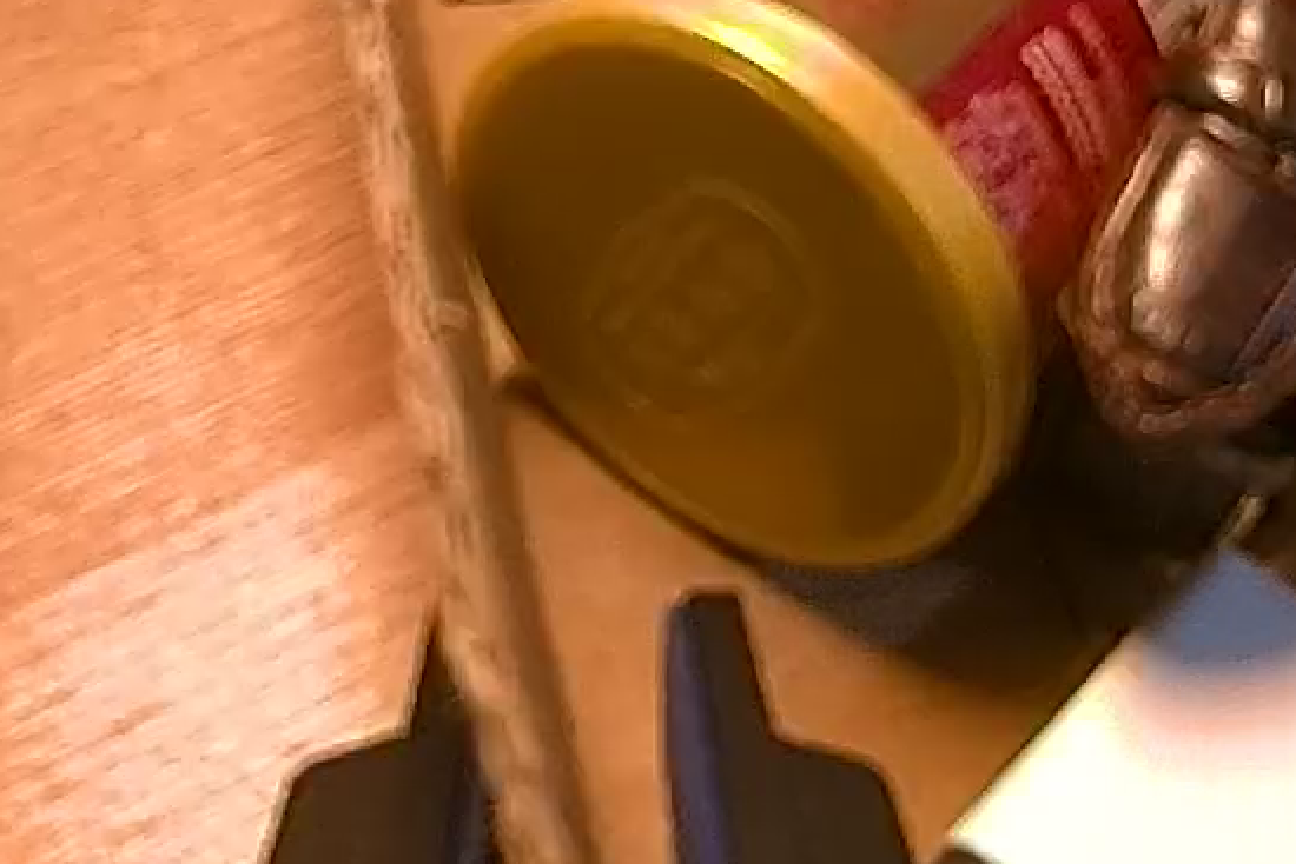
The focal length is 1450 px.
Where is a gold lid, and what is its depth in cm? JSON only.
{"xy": [741, 255], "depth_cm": 11.5}
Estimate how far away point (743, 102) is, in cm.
10.5
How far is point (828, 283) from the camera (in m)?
0.11
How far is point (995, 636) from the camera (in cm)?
13.7
